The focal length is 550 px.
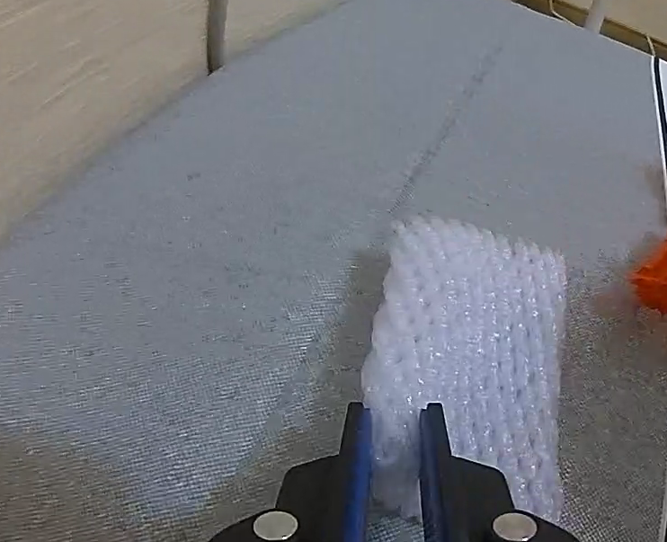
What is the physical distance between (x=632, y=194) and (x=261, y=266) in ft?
0.588

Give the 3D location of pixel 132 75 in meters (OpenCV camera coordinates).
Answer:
(-0.087, -0.083, 0.216)

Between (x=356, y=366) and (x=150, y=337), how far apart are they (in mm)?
62

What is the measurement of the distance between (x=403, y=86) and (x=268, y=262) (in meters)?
0.143

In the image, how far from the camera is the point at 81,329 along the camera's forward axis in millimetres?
157

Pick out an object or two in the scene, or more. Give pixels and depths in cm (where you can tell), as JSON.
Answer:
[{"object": "grey cloth", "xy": [126, 324], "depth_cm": 16.1}, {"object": "white foam net sleeve", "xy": [474, 360]}]

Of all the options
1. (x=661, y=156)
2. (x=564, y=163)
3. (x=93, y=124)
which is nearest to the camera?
(x=93, y=124)

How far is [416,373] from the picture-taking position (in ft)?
0.469

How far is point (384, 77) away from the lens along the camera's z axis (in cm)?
27.9

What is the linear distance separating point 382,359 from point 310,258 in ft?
0.173

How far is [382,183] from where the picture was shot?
21.8 centimetres

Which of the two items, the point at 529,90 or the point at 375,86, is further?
the point at 529,90

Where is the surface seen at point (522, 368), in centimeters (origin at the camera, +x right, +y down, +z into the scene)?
(5.4, 2.8, 15.2)

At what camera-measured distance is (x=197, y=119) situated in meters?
0.234

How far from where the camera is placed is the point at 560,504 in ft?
0.433

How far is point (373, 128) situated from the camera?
24.5cm

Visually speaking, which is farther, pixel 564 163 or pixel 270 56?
pixel 270 56

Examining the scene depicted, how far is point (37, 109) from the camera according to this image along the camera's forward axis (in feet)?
0.572
